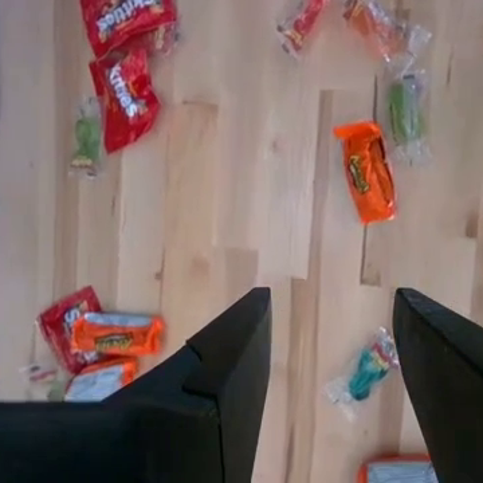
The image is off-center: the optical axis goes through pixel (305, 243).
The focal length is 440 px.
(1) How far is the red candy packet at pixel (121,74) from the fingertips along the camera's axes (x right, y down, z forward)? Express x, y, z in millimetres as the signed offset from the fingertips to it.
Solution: [-165, -159, 261]
